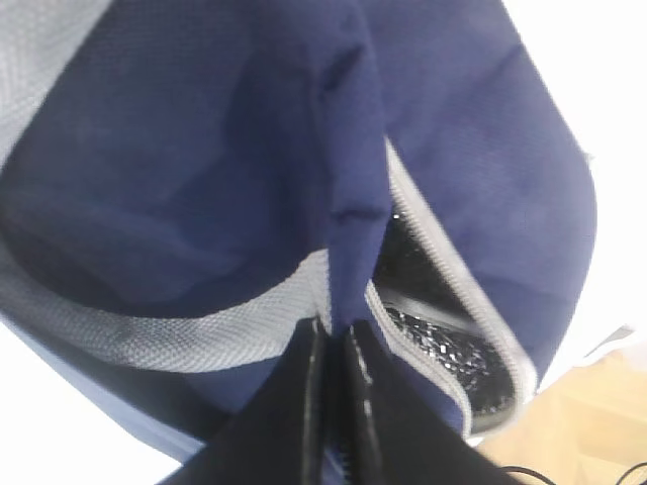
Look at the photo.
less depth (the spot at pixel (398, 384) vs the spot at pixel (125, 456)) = spot at pixel (398, 384)
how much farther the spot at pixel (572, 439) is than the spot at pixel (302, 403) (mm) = 1213
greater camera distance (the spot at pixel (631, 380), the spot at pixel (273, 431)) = spot at pixel (631, 380)
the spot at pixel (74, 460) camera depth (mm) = 259
